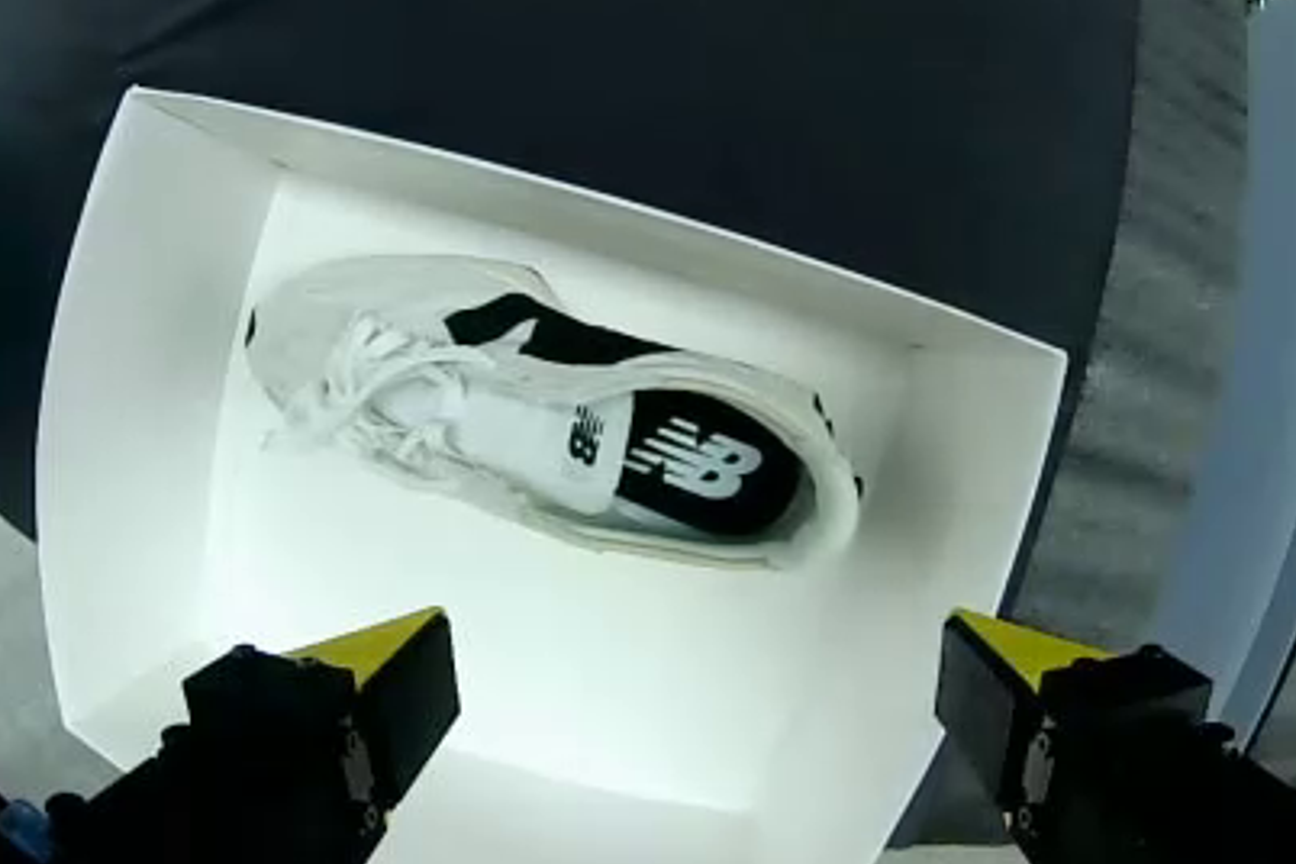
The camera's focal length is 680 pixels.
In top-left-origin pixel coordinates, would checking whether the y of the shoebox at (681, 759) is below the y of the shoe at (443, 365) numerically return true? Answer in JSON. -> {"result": "no"}
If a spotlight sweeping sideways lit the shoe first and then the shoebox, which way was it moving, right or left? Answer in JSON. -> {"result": "right"}
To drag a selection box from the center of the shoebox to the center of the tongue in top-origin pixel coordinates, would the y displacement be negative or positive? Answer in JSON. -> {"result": "negative"}
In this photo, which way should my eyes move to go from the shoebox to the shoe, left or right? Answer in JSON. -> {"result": "left"}
